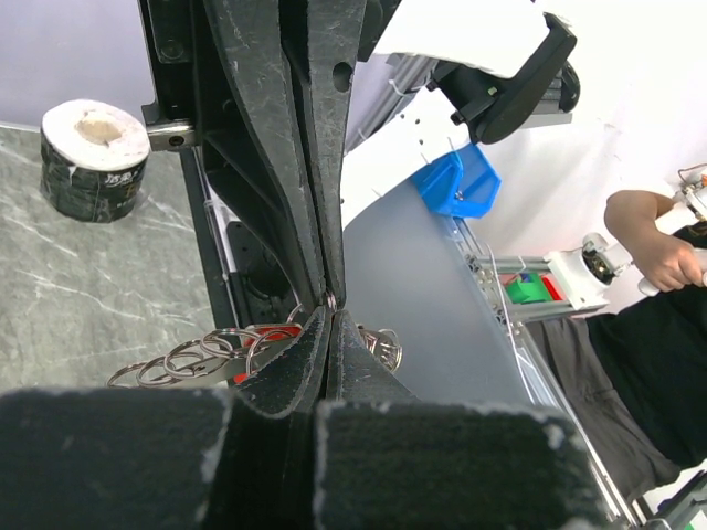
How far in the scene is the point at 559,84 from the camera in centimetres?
84.5

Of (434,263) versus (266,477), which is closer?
(266,477)

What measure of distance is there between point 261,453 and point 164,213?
23.06 inches

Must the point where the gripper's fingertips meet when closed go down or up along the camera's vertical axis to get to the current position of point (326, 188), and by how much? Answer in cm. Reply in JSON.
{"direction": "up", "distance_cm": 4.4}

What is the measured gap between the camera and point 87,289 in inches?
18.34

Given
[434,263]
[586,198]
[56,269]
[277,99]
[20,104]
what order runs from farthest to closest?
[586,198]
[434,263]
[20,104]
[56,269]
[277,99]

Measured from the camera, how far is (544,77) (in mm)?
384

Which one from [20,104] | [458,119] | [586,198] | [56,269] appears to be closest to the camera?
[458,119]

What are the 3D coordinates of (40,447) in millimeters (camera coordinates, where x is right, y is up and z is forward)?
(-23, -13, 31)

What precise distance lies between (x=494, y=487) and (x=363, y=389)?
0.172ft

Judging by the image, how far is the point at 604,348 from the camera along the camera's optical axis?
1014mm

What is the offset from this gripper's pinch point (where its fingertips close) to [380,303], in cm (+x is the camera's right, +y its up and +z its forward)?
(5.1, -3.8, 53.7)

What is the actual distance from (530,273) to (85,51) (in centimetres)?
91.6

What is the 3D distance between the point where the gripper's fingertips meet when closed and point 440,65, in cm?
36.2

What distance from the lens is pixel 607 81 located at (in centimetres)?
106.3

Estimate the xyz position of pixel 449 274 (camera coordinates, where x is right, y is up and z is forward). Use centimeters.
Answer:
(18.5, -1.3, 82.7)

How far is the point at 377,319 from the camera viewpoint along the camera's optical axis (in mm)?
661

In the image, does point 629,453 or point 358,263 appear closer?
point 358,263

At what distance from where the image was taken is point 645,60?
103.0 cm

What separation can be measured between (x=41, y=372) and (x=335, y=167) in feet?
1.341

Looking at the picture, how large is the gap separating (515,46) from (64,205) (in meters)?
0.491

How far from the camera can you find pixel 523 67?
37.3cm

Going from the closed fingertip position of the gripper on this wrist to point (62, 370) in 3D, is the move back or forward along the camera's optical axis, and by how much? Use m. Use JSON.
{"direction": "forward", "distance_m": 0.262}

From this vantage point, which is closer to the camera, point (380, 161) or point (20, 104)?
point (380, 161)

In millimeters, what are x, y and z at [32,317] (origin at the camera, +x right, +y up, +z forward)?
(-316, -49, 423)

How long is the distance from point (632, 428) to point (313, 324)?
1.066m

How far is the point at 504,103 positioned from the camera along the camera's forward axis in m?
0.396
